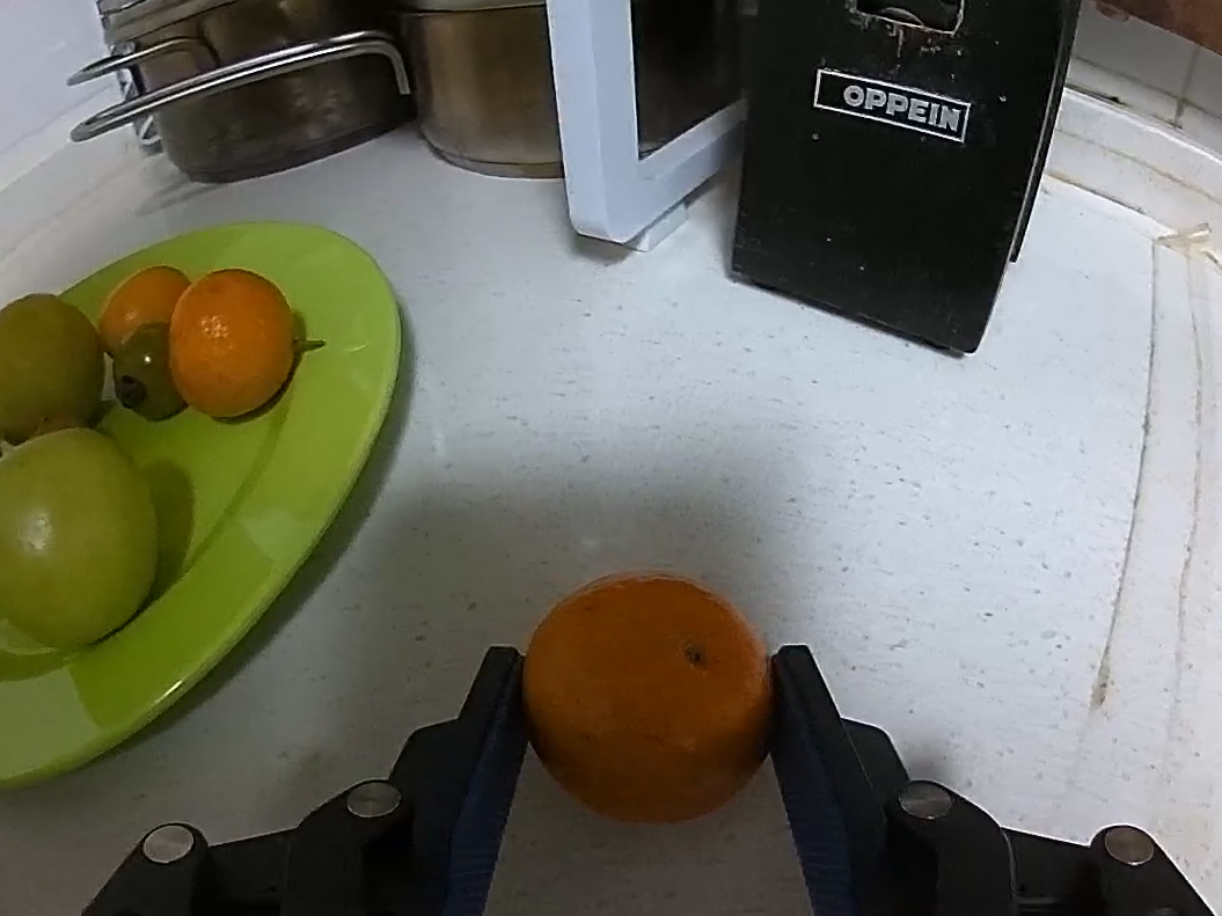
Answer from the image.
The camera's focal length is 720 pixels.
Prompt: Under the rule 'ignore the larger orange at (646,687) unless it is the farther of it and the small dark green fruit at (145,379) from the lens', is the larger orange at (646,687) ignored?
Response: Yes.

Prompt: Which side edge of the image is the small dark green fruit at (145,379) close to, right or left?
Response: Left.

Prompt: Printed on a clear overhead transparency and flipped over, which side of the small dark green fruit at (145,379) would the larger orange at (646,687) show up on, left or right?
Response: Left.

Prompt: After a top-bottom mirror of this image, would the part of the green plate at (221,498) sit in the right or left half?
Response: Left.

